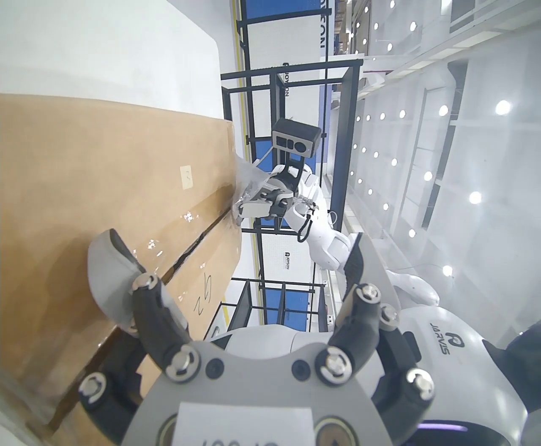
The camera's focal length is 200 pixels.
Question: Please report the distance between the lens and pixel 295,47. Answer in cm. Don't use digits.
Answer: Two hundred forty-three centimetres

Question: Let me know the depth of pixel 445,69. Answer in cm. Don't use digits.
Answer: Three hundred sixty-six centimetres

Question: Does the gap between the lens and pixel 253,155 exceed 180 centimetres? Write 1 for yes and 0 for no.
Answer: 1

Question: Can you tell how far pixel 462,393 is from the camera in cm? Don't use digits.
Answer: Twenty-nine centimetres

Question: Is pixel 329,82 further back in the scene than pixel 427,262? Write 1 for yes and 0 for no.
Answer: 0

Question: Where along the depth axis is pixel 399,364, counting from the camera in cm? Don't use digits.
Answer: Seven centimetres

